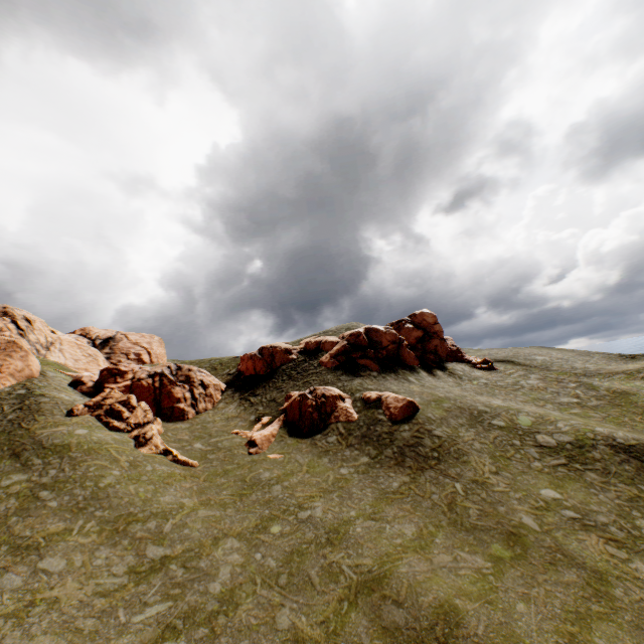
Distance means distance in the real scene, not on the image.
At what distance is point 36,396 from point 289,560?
25.2 metres

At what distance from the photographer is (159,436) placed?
25.2 metres

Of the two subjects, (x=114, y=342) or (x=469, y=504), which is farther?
(x=114, y=342)

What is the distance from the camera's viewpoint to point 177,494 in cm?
1958

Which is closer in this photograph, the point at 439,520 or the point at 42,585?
the point at 42,585

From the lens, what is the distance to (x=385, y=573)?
563 inches

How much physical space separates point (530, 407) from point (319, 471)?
22135 millimetres

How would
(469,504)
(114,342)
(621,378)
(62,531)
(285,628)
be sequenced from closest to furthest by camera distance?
(285,628), (62,531), (469,504), (621,378), (114,342)

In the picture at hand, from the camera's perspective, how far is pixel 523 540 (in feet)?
52.6

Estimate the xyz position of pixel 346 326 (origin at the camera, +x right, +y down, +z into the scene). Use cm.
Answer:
(342, 63, 4472)

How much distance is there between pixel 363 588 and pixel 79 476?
16.8m

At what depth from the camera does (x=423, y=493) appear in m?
19.7

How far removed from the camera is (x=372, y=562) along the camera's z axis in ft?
48.8

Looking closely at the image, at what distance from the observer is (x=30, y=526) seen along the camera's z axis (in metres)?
15.3

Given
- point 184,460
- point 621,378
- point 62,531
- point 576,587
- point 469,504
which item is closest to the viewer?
point 576,587

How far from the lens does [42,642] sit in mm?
11039

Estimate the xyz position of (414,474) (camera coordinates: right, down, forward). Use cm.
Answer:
(610, 1010, 2134)

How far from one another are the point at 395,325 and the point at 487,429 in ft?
76.2

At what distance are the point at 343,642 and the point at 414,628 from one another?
8.76ft

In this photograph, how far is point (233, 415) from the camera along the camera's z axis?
1310 inches

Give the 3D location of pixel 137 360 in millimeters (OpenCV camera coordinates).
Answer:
(-35231, 7392, 61438)

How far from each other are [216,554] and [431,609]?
32.2ft
